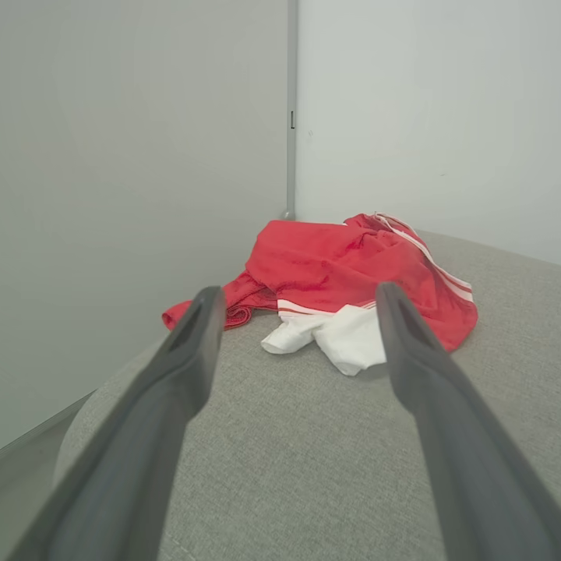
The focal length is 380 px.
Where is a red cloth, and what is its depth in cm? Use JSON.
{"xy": [318, 266], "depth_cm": 36.9}
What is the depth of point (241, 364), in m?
0.314
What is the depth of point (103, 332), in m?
0.599
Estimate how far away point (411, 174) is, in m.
0.739
